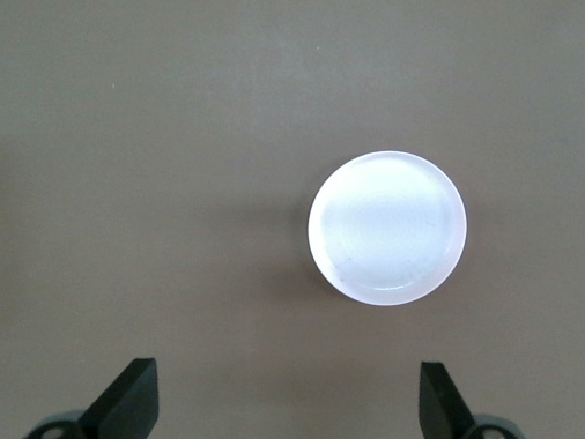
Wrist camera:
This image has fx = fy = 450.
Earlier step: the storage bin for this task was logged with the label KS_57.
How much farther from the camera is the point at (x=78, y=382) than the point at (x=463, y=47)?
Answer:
10.8 cm
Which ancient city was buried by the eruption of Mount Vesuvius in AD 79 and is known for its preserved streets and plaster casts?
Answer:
Pompeii
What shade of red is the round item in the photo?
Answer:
The round item isn't red; it's white.
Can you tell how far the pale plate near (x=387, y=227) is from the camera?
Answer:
53.3 cm
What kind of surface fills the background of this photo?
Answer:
A plain, smooth greyish-brown surface
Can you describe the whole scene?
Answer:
A round, white, shallow dish sits right of centre on a plain greyish-brown surface, casting a soft shadow. Two dark gripper fingers reach in from the bottom edge, one on the left and one on the right. Nothing else stands out in view.
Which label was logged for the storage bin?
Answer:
KS_57
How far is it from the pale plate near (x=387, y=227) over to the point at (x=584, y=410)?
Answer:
36.3 cm
